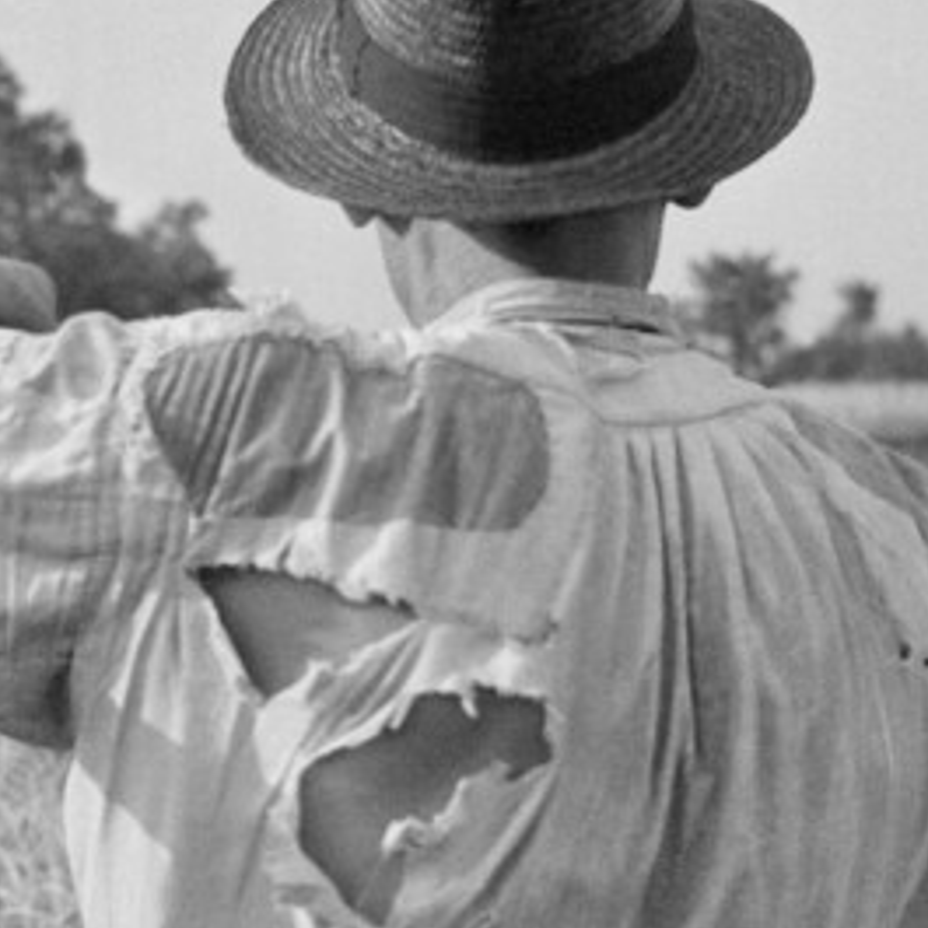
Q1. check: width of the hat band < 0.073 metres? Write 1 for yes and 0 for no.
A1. 1

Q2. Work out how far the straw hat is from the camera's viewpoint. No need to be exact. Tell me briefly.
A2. Close to 1.9 metres.

